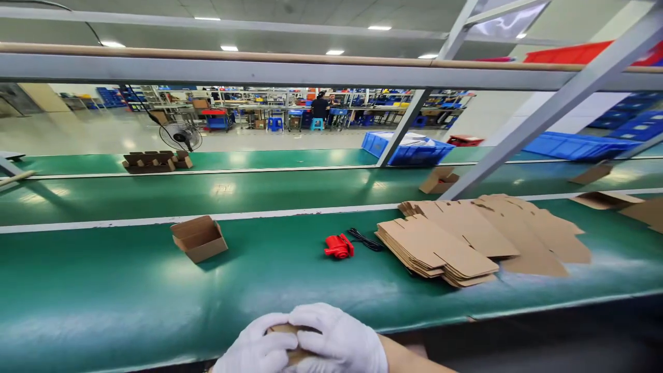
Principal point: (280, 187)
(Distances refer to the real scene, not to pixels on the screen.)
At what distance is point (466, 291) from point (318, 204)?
63.5cm

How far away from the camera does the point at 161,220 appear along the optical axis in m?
0.584

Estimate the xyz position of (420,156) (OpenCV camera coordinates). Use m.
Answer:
(0.910, -0.266, 1.064)

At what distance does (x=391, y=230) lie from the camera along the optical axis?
475 millimetres

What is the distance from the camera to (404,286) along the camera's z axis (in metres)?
0.409

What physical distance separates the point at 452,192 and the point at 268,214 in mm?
752

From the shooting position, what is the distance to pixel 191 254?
16.58 inches

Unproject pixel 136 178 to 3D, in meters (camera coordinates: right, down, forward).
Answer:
(-0.798, -0.065, 0.911)

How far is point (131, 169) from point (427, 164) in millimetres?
1860

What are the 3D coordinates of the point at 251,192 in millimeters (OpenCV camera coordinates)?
(-177, 43, 1026)

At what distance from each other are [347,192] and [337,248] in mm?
575

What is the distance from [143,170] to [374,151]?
1.514 m

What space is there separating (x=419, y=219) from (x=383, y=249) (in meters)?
0.170

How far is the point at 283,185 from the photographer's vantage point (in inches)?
38.82

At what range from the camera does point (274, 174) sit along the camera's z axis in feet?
3.240

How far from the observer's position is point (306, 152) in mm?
5089

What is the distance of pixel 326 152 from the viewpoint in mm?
6239

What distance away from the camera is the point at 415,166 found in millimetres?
1145
